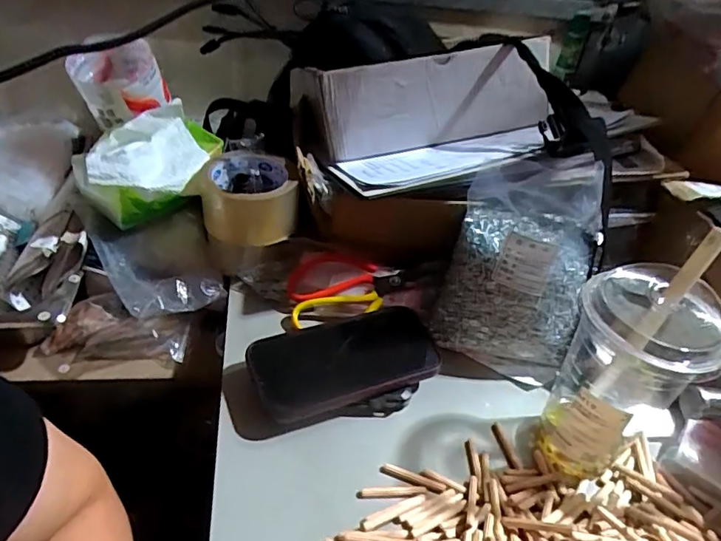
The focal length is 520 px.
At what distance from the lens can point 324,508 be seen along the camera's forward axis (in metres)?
0.38

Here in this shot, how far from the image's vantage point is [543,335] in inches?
18.20

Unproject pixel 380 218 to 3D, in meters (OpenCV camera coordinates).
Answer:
(0.020, -0.052, 0.518)

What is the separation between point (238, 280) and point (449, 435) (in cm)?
26.2

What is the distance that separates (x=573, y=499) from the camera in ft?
1.26

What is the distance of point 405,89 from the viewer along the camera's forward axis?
20.03 inches

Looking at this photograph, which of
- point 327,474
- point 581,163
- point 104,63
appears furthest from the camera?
point 104,63

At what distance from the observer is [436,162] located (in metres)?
0.49

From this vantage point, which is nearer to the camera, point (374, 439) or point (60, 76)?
point (374, 439)

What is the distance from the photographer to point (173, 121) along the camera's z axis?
54.1cm

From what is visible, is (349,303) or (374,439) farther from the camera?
(349,303)

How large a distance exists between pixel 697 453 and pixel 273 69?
1.857ft

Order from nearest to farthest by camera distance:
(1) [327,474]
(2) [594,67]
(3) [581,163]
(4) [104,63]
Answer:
(1) [327,474], (3) [581,163], (4) [104,63], (2) [594,67]

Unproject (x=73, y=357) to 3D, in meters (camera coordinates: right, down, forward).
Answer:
(-0.296, 0.090, 0.535)

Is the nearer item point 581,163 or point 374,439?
point 374,439

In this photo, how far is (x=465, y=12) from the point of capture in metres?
0.59

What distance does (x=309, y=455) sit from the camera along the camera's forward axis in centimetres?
40.4

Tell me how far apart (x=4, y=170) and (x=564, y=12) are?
0.70 metres

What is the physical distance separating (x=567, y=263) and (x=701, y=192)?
15.3cm

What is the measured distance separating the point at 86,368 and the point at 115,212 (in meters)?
0.16

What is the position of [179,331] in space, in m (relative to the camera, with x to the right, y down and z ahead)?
(-0.195, 0.066, 0.557)

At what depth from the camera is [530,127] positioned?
0.56 meters

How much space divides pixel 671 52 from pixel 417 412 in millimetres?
503
